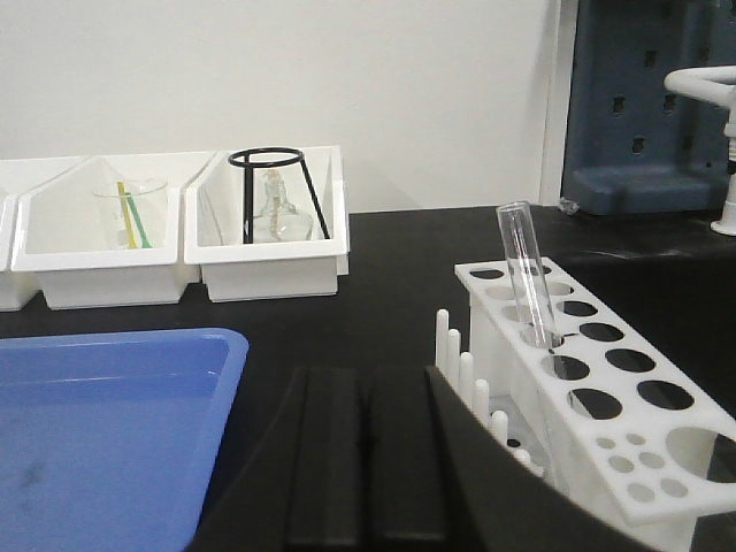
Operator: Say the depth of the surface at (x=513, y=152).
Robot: 31.9 inches
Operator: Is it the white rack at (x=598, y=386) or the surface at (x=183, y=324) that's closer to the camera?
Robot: the white rack at (x=598, y=386)
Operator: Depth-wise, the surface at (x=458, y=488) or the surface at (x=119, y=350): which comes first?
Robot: the surface at (x=458, y=488)
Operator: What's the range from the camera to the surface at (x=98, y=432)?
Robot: 15.6 inches
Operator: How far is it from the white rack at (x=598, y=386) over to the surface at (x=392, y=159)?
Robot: 22.9 inches
